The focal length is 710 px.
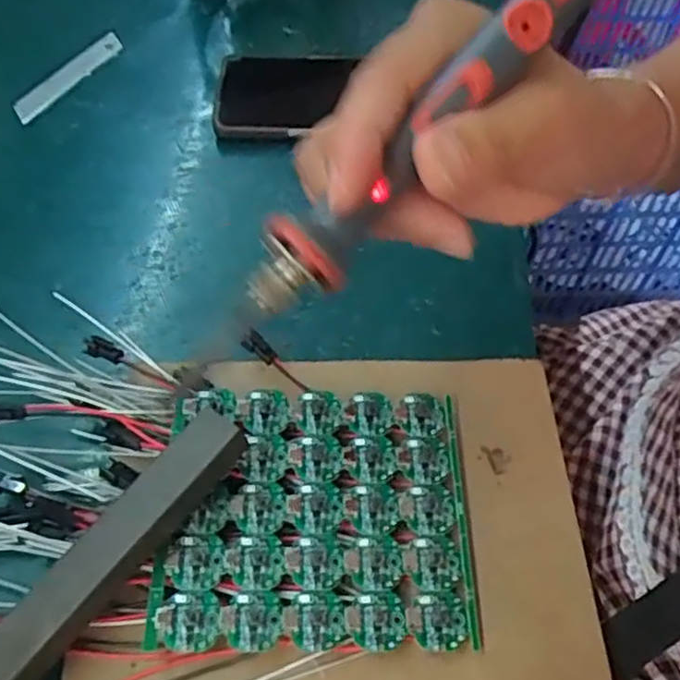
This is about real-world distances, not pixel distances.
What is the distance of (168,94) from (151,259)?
0.153 m

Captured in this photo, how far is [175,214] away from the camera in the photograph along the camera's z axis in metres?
0.400

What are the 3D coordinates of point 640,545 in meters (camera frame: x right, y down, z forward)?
(0.147, 0.100, 0.342)

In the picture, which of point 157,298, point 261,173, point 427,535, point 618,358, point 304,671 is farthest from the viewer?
point 618,358

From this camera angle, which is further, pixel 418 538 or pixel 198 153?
pixel 198 153

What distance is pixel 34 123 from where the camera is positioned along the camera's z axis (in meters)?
0.455

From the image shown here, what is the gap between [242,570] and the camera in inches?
10.38

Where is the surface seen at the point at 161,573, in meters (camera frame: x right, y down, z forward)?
(-0.066, 0.087, 0.262)

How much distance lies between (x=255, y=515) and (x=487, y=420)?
0.113 m

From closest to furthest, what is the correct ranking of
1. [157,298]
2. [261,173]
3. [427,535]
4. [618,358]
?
[427,535] → [157,298] → [261,173] → [618,358]

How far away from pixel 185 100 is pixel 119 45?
7.5 centimetres

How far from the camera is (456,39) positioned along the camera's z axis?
219 mm

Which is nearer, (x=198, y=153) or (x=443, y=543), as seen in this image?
(x=443, y=543)

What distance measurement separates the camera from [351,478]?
29.0 centimetres

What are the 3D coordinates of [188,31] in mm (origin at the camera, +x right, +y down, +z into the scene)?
(-111, -225, 536)

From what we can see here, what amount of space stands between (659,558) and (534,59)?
23.7 cm

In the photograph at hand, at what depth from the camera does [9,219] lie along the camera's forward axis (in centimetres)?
40.4

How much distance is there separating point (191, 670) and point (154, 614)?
25 millimetres

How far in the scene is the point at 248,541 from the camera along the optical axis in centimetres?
27.1

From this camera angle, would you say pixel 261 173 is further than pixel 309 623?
Yes

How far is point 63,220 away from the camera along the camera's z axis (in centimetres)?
40.3

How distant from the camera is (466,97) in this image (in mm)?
209

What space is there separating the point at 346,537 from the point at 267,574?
0.034 meters
